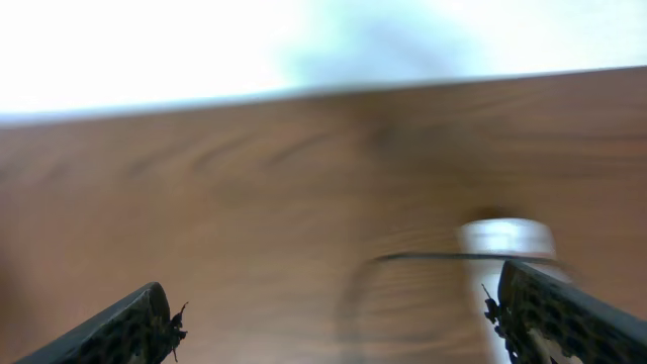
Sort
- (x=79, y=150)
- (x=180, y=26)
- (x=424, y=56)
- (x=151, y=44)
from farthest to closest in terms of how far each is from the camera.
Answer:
(x=79, y=150)
(x=424, y=56)
(x=151, y=44)
(x=180, y=26)

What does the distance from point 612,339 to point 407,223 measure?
348mm

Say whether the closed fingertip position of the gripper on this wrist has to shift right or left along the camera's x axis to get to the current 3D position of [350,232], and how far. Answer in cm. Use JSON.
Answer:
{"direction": "right", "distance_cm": 3.7}

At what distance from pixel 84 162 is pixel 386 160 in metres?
0.412

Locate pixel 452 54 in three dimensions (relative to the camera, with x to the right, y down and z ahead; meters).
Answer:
(0.170, -0.163, 0.421)

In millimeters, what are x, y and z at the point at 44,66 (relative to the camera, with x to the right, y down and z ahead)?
(-357, -148, 421)

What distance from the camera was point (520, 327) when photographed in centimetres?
8.3

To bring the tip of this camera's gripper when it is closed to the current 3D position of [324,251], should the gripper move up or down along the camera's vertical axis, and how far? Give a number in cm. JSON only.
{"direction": "down", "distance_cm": 5.1}

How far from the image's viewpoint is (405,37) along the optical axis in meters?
0.392

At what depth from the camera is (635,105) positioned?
433mm

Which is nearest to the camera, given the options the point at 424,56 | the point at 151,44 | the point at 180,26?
the point at 180,26

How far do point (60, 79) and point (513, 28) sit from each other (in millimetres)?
591

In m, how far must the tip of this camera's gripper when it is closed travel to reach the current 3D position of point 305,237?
0.311

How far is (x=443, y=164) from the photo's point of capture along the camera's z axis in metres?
0.422

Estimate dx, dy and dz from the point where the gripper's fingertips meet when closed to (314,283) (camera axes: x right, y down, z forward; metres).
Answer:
(-0.006, 0.087, 0.292)

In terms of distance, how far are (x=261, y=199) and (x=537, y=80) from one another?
0.413m

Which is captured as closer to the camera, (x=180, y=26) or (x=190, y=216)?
(x=180, y=26)

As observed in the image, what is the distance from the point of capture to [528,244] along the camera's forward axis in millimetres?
371

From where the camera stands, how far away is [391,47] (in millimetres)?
407

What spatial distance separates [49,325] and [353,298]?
1.194ft

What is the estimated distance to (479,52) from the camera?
0.418 metres

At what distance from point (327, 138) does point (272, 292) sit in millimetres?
207

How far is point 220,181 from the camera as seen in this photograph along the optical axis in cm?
43.0

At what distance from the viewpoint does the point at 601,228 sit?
0.396m

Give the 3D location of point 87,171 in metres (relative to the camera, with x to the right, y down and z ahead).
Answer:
(-0.318, -0.012, 0.444)

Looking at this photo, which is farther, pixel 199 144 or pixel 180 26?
pixel 199 144

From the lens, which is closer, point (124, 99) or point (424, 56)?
point (424, 56)
